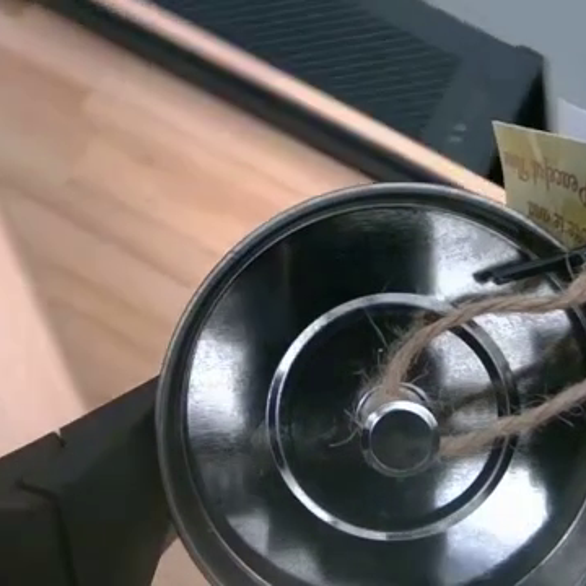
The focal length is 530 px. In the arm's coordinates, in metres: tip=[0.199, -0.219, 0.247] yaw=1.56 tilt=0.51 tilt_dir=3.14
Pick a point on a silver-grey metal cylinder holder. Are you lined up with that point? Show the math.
Silver-grey metal cylinder holder: at (388, 411)
Spot straight below the gripper: (380, 386)
Error right in the picture ≈ -0.001 m
Error up in the picture ≈ -0.003 m
Picture right, in the arm's axes = (cos(yaw), sin(yaw)) = (cos(1.56), sin(1.56)) = (0.011, 1.000)
Picture up, in the arm's axes = (-sin(yaw), cos(yaw)) = (-1.000, 0.011)
Move = error right × picture right + error up × picture up = -0.001 × (0.011, 1.000) + (-0.003) × (-1.000, 0.011) = (0.003, -0.001) m
Goal = tip + move = (0.199, -0.219) + (0.003, -0.001) = (0.202, -0.220) m
Distance to move = √(0.003² + (-0.001)²) = 0.003 m
Lined up (within 0.02 m)? 0.003 < 0.02, so yes
